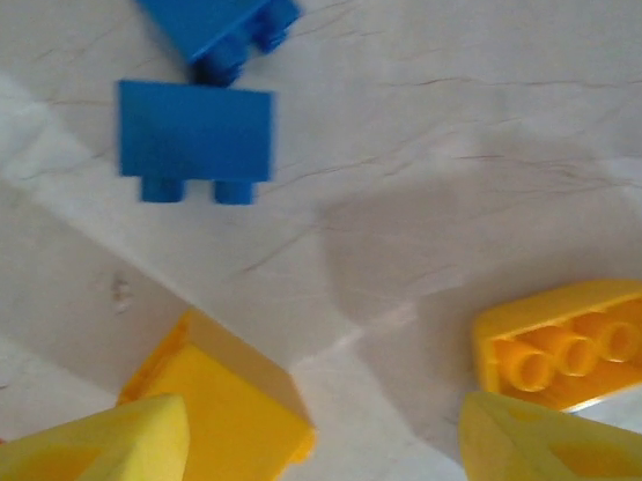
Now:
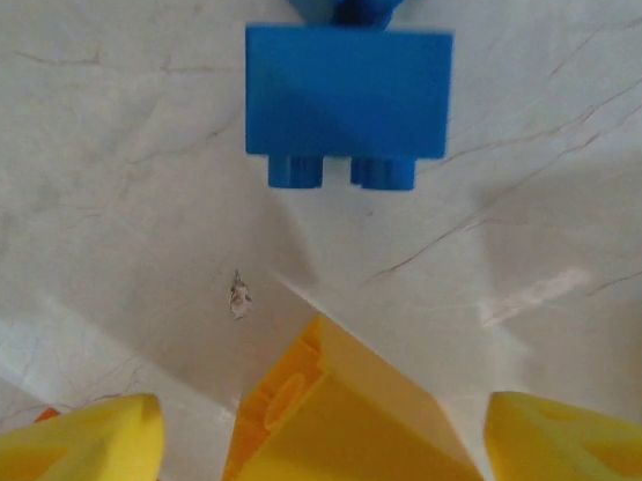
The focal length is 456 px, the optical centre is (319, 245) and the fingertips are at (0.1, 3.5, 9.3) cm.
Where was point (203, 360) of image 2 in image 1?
[87, 350]
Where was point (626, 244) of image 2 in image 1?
[431, 246]
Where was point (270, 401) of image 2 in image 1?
[145, 381]
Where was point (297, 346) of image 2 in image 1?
[172, 334]
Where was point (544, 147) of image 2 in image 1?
[367, 172]
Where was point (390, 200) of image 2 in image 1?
[245, 212]
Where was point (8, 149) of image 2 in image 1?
out of view
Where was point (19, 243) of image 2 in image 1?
out of view
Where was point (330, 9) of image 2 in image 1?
[186, 67]
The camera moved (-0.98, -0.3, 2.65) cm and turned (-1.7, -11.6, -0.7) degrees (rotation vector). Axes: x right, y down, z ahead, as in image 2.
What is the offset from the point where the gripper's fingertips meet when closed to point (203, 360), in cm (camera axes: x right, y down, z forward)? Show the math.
Match in image 1: (87, 350)
Lens distortion: small
With the camera's turn undone = (87, 350) rotated by (1.7, 11.6, 0.7) degrees = (194, 326)
Shift in y = 326 - 360 = -34 px
Pixels from centre = 326 - 245 = 81 px
Depth = (focal length * move down - pixels from centre * move ahead) / shift = (456 * (-0.3) - 81 * 2.65) / (-34) = (-136.8 - 214.65) / (-34) = -351.45 / (-34) = 10.3 cm
Right of the camera = (x - centre x) * depth / focal length = (203 - 319) * 10.3 / 456 = -2.6 cm
Down from the camera = (y - centre y) * depth / focal length = (360 - 245) * 10.3 / 456 = 2.6 cm
From the fingertips = (right, down, depth) - fingertips = (-2.6, 2.6, 10.3) - (0.1, 3.5, 9.3) = (-2.7, -0.9, 1.0) cm
Would the fingertips close on that exact spot? maybe
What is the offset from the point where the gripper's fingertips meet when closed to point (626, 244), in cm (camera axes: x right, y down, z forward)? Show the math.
Match in image 1: (431, 246)
Lens distortion: small
With the camera's turn undone = (431, 246) rotated by (1.7, 11.6, 0.7) degrees = (536, 234)
Shift in x = 536 - 626 = -90 px
Pixels from centre = 536 - 319 = 217 px
Depth = (focal length * move right - pixels from centre * move ahead) / shift = (456 * (-0.98) - 217 * 2.65) / (-90) = (-446.88 - 575.05) / (-90) = -1021.93 / (-90) = 11.4 cm
Right of the camera = (x - centre x) * depth / focal length = (626 - 319) * 11.4 / 456 = 7.7 cm
Down from the camera = (y - centre y) * depth / focal length = (244 - 245) * 11.4 / 456 = 0.0 cm
From the fingertips = (right, down, depth) - fingertips = (7.7, 0.0, 11.4) - (0.1, 3.5, 9.3) = (7.6, -3.5, 2.1) cm
Would the fingertips close on that exact spot? no
